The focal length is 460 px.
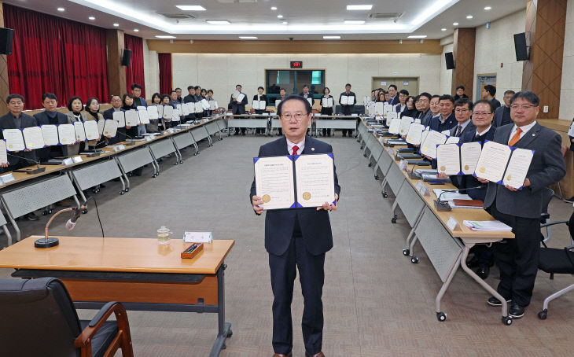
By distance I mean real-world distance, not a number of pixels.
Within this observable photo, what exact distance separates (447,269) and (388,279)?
2.34 feet

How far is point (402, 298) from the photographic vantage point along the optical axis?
3588 millimetres

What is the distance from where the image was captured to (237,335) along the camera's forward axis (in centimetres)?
306

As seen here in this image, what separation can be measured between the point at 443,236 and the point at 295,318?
1337 millimetres

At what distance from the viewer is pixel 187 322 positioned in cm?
324

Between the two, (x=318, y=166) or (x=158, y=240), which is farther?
(x=158, y=240)

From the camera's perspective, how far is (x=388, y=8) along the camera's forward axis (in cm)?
1153

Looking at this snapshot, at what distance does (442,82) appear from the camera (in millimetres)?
17656

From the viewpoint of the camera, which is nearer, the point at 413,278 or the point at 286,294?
the point at 286,294

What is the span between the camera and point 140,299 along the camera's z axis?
2.89m

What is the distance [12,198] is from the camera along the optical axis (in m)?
4.77

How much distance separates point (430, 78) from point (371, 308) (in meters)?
16.3

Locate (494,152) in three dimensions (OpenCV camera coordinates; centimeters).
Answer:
(148, -18, 324)

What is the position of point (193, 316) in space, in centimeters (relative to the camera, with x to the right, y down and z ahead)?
(-69, 101, 333)

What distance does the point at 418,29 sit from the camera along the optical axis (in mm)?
14023

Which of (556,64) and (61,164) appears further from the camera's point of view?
(556,64)

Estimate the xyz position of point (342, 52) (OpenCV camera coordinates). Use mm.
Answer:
(2131, -4851, 17531)

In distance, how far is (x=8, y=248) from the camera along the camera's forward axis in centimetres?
277

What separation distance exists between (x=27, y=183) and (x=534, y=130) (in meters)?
5.37

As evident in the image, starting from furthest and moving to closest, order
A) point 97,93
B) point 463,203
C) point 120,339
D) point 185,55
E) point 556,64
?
point 185,55, point 97,93, point 556,64, point 463,203, point 120,339

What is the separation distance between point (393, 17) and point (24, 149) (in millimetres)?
10884

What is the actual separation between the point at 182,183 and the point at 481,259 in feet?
17.0

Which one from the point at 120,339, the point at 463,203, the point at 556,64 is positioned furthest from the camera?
the point at 556,64
